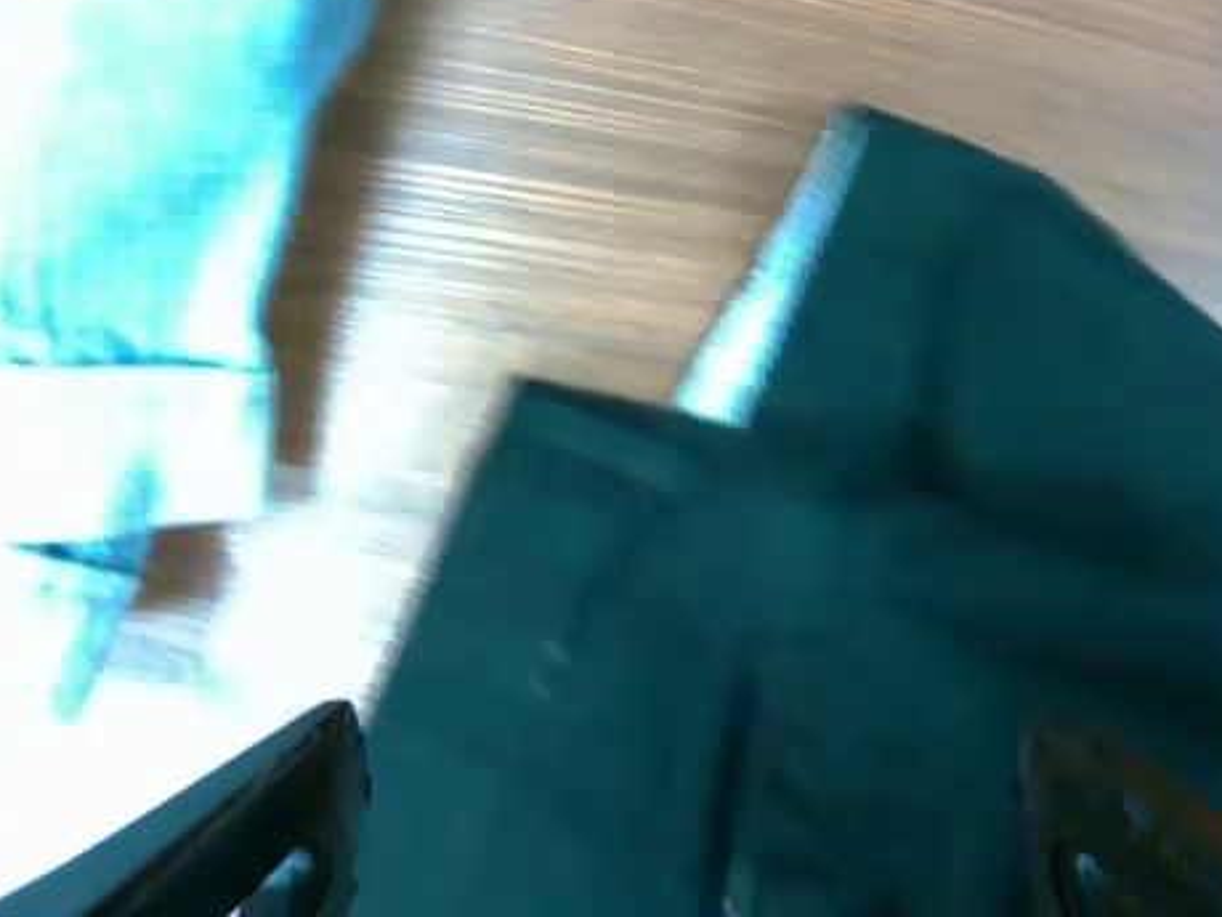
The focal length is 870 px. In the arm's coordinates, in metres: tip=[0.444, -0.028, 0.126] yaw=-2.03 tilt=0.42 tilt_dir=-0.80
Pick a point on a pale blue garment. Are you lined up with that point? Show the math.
Pale blue garment: pixel (88, 94)
Spot straight below the gripper: (619, 537)
Offset right in the image ≈ -0.103 m
Offset up in the image ≈ 0.094 m
Image right, in the arm's axes = (cos(yaw), sin(yaw)) = (cos(-2.03), sin(-2.03)) = (-0.443, -0.896)
Image up, in the arm's axes = (-sin(yaw), cos(yaw)) = (0.896, -0.443)
Move = offset right · image right + offset up · image up = -0.103 · (-0.443, -0.896) + 0.094 · (0.896, -0.443) = (0.130, 0.051) m
Goal = tip + move = (0.444, -0.028) + (0.130, 0.051) = (0.574, 0.023) m
Distance to move = √(0.130² + 0.051²) = 0.140 m
Lined up (within 0.02 m)? 0.140 ≥ 0.02, so no
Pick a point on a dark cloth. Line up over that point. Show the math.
Dark cloth: pixel (1037, 519)
Spot straight below the gripper: (619, 537)
Offset right in the image ≈ 0.117 m
Offset up in the image ≈ 0.002 m
Image right, in the arm's axes = (cos(yaw), sin(yaw)) = (cos(-2.03), sin(-2.03)) = (-0.443, -0.896)
Image up, in the arm's axes = (-sin(yaw), cos(yaw)) = (0.896, -0.443)
Move = offset right · image right + offset up · image up = 0.117 · (-0.443, -0.896) + 0.002 · (0.896, -0.443) = (-0.050, -0.106) m
Goal = tip + move = (0.444, -0.028) + (-0.050, -0.106) = (0.394, -0.134) m
Distance to move = √((-0.050)² + (-0.106)²) = 0.117 m
Lined up before the move (within 0.02 m)? 0.117 ≥ 0.02, so no
